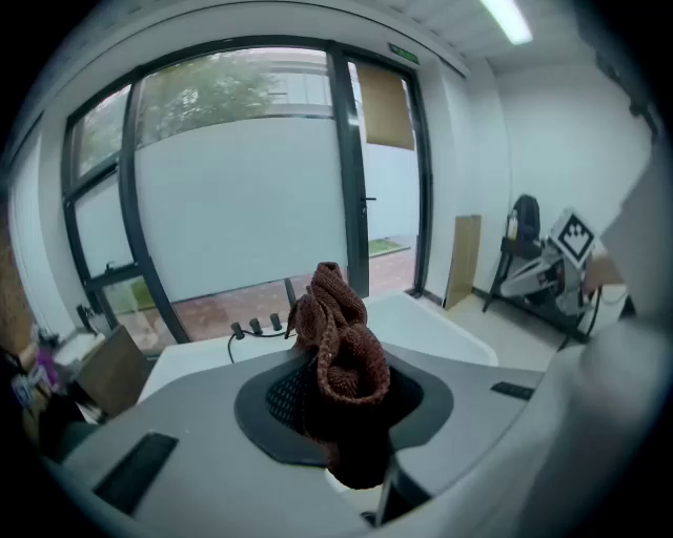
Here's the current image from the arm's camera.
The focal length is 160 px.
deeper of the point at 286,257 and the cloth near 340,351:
the point at 286,257
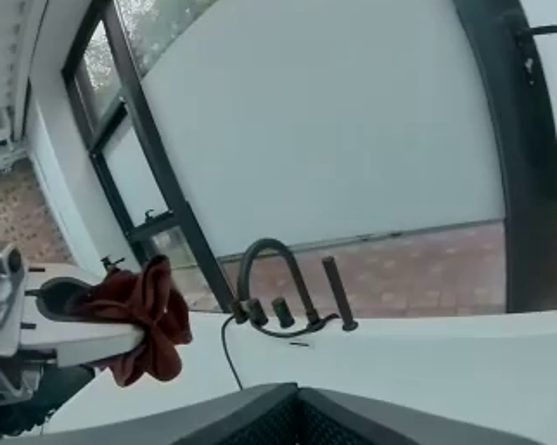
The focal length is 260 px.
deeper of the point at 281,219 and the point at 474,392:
the point at 281,219
